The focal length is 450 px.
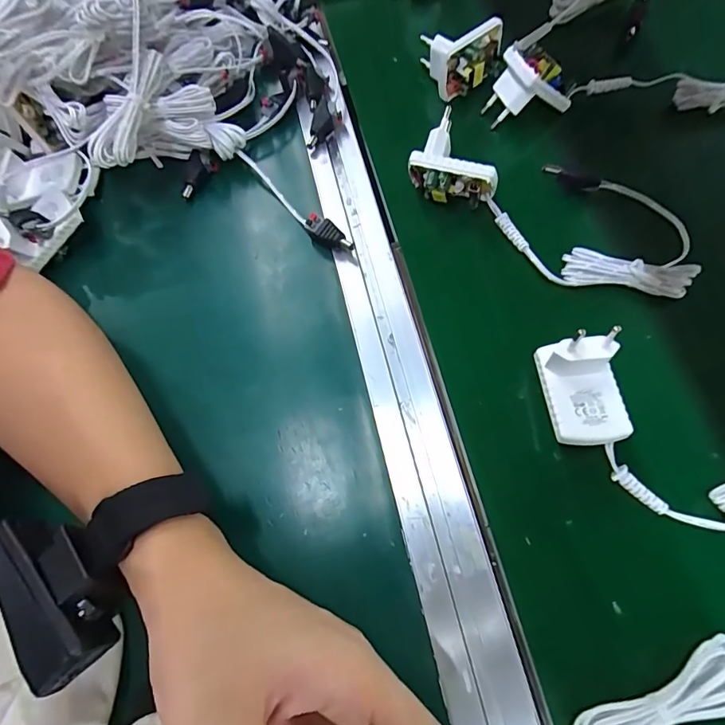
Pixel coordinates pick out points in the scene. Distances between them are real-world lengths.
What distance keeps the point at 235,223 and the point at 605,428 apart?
28.1 centimetres

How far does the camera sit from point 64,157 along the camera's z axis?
1.114 feet

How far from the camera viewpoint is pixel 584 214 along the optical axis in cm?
34.2

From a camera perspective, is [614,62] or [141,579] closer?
[141,579]

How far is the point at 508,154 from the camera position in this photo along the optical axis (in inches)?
15.47

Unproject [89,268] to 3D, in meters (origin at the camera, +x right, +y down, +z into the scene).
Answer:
(-0.205, -0.071, 0.341)

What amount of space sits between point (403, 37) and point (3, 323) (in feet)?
1.441

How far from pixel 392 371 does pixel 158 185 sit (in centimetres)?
24.3

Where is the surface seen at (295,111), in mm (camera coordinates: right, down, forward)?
(-55, -207, 376)

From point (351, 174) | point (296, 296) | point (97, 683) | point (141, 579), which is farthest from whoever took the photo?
point (351, 174)

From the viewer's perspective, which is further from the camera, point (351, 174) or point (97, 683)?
point (351, 174)

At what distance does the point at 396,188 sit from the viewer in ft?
1.287

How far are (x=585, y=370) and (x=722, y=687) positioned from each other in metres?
0.155

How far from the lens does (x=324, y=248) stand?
0.332 m

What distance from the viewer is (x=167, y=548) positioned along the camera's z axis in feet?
0.626

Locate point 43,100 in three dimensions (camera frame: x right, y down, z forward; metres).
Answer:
(-0.223, -0.183, 0.319)

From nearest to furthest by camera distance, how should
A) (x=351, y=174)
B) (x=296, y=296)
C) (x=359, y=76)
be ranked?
(x=296, y=296) → (x=351, y=174) → (x=359, y=76)

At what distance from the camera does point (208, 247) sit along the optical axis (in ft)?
1.100

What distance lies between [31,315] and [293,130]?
0.244m

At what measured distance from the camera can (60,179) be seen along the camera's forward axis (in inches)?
13.59

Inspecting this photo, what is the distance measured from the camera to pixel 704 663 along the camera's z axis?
207 millimetres

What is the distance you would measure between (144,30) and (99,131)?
0.079 metres
